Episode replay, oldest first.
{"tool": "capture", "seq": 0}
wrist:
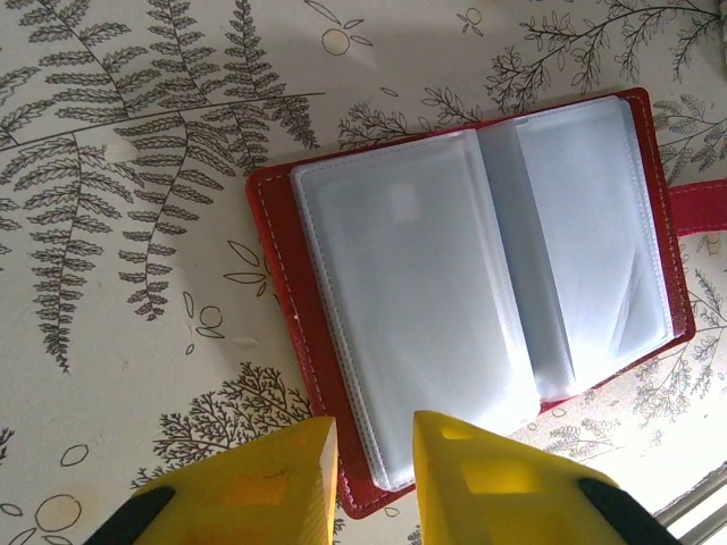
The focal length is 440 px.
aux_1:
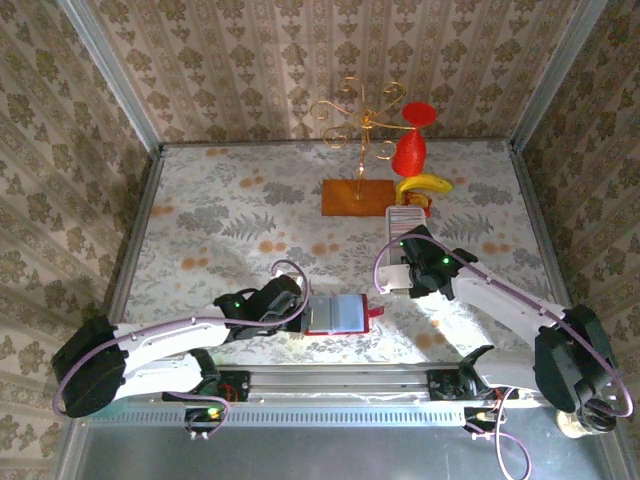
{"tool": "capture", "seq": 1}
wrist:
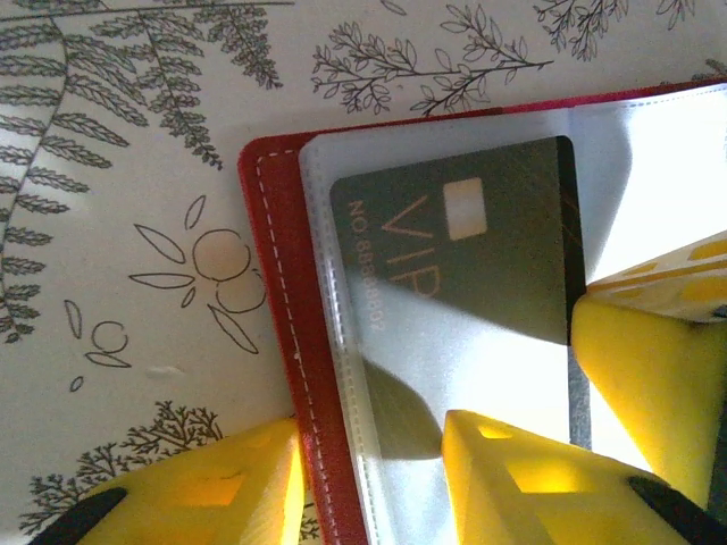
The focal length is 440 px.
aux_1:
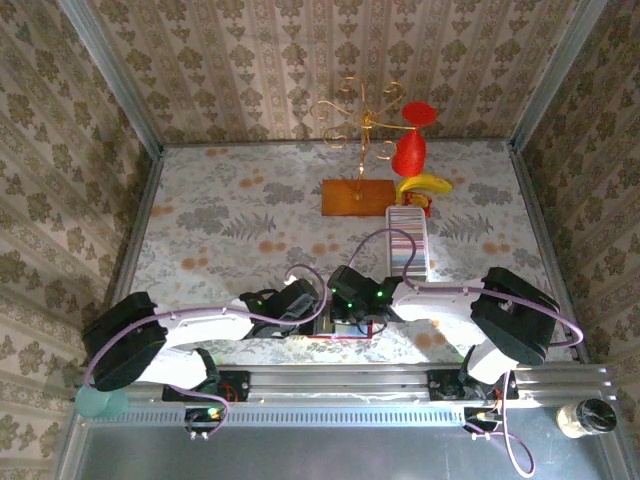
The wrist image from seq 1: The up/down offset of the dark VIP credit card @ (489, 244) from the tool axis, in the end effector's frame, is 3.8cm up.
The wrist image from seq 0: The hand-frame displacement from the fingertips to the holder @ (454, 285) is 2.4cm to the right, 1.1cm up and 4.7cm forward.
